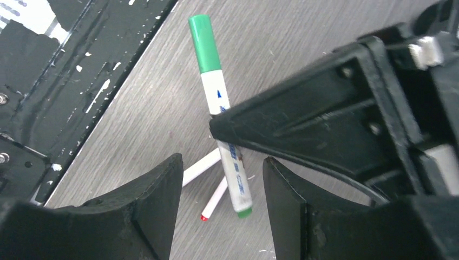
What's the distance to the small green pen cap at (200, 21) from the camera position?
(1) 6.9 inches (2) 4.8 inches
(2) 4.8 inches
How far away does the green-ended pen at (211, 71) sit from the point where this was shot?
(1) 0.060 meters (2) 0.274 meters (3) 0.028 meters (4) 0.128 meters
(4) 0.128 meters
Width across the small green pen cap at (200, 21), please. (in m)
0.011 meters
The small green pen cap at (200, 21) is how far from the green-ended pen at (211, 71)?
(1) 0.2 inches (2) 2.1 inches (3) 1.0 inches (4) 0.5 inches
(3) 1.0 inches
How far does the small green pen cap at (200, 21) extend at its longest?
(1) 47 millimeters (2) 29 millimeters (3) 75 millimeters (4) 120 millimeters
(2) 29 millimeters
